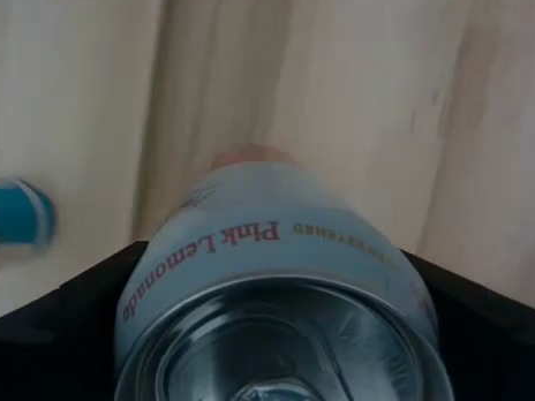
Q1. how far to the Spindrift can located at (277, 312) from the fingertips
A1. The Euclidean distance from the gripper fingertips to the Spindrift can located at (277, 312) is 5.2 cm.

